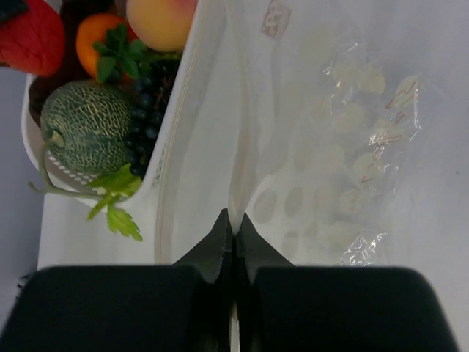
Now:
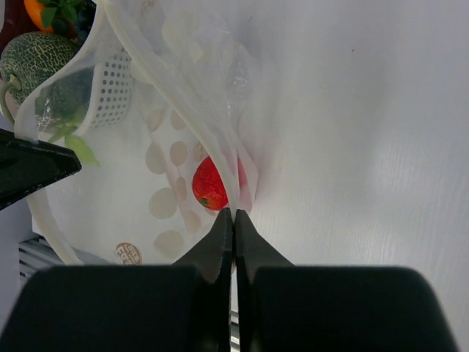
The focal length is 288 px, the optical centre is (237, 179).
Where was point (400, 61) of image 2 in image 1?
out of view
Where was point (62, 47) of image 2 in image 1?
[116, 105]
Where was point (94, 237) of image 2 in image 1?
hidden
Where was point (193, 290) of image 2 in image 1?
on the gripper
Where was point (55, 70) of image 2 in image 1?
[107, 132]
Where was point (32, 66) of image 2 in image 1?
[82, 127]
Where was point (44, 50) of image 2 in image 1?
[97, 110]
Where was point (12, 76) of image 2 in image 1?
[55, 133]
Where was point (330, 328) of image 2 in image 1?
on the gripper
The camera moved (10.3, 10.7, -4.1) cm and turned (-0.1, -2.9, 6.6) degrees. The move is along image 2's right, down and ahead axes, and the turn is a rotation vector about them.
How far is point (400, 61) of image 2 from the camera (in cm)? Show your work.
Match in image 1: out of view, so can't triangulate
Depth ≈ 29.2 cm
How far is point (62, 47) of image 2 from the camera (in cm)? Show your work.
Match in image 1: (116, 105)
Lens distortion: small
With the camera's turn undone = (116, 105) rotated by (0.1, 2.9, -6.6) degrees = (125, 119)
Parallax in y = 119 − 47 = 72 px
Pixels from centre = 119 − 179 = -60 px
Depth = (focal length × move down − pixels from centre × move ahead) / parallax = (288 × 10.7 − (-60) × (-4.1)) / 72 = (3081.6 − 246) / 72 = 2835.6 / 72 = 39.4 cm
